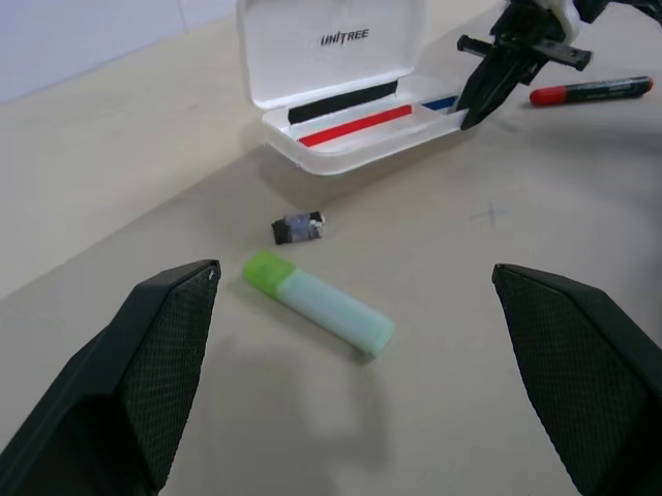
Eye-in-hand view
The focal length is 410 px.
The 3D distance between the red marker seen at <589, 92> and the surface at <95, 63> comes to 64 centimetres.
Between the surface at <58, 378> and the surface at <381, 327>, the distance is 18 centimetres.
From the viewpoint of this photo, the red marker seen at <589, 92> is 39 centimetres away.
